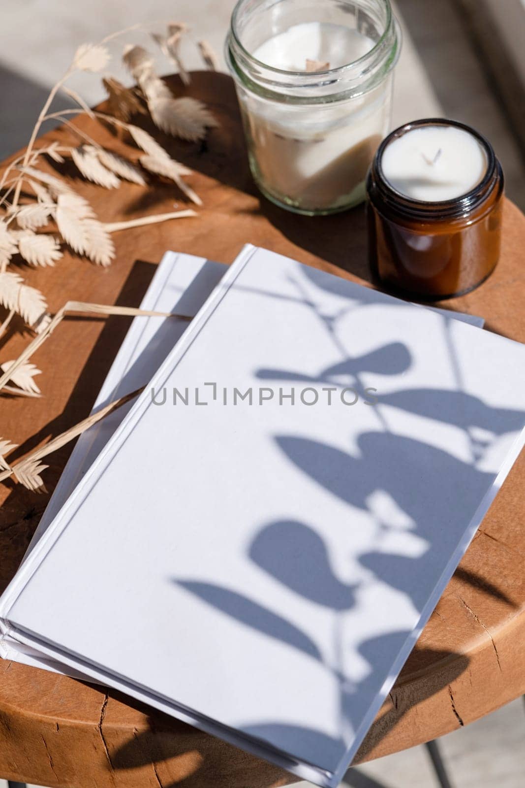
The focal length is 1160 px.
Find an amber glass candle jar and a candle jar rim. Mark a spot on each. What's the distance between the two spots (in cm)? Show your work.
Amber glass candle jar: at (434, 209), depth ≈ 58.2 cm
Candle jar rim: at (436, 206), depth ≈ 58.1 cm
Offset in the image plane ≈ 0.1 cm
Depth offset = 58.2 - 58.1 = 0.1 cm
Distance = √(offset in the image plane² + depth offset²) = √(0.1² + 0.1²) = 0.1 cm
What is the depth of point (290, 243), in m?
0.679
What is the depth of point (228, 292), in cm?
61.0
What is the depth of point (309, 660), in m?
0.513
